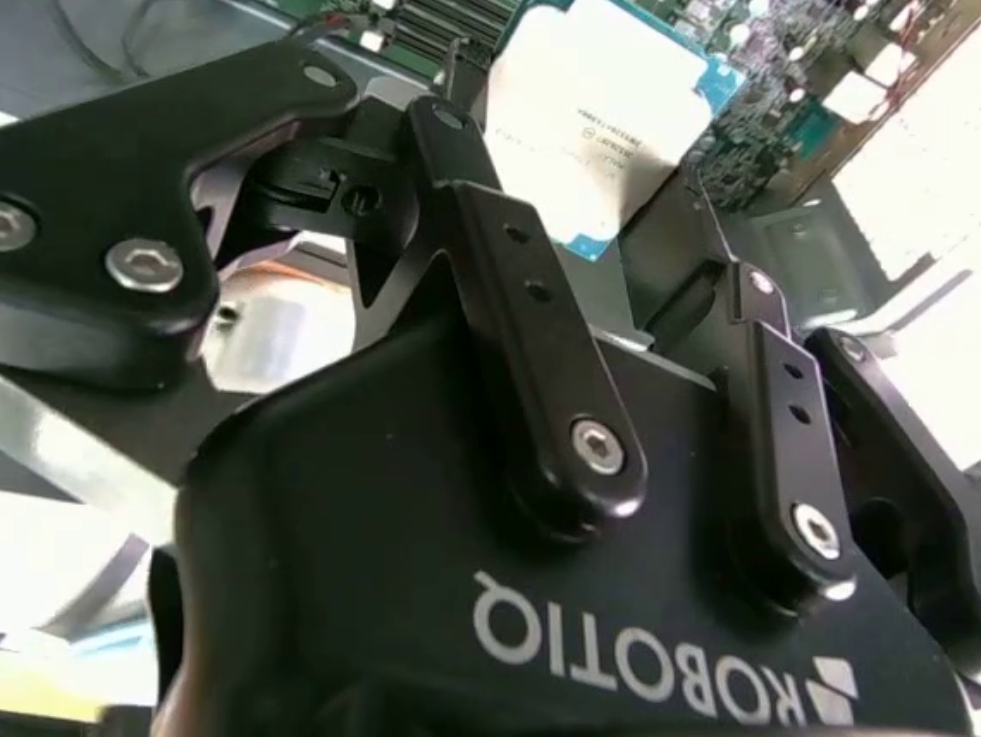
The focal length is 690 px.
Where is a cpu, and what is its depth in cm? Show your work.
Pixel: (608, 99)
Opposite edges: (504, 42), (669, 174)
Size in pixels = sqrt((669 - 504)^2 + (174 - 42)^2) = 211 px
Real size ≈ 4.5 cm
Depth = focal length * real size / size in pixels = 690 * 4.5 / 211 = 14.7 cm
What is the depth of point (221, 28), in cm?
29.1
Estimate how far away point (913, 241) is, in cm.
27.4
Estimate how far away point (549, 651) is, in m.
0.05
